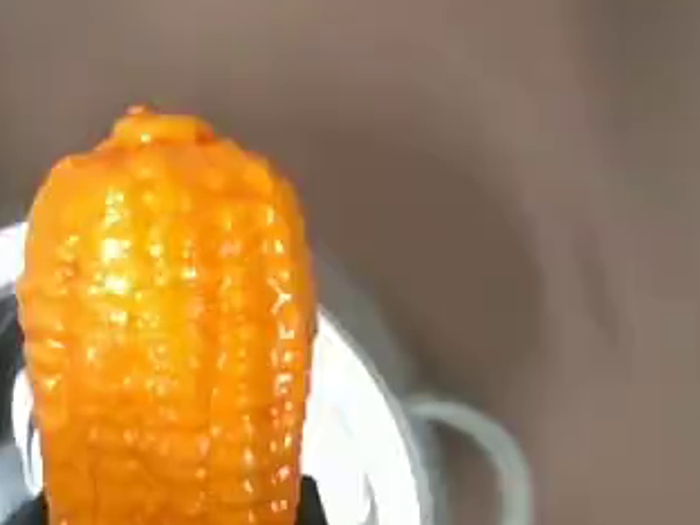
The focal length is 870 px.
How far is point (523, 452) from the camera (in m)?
0.431
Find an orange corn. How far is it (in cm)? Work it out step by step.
Location: (169, 304)
Endpoints: (39, 425), (301, 425)
Size in the image = 301 − 39 = 262 px
Actual size ≈ 3.4 cm
Distance from the camera = focal length × actual size ÷ size in the image = 870 × 3.4 ÷ 262 = 11.3 cm
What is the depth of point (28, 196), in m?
0.463
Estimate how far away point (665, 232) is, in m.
0.414
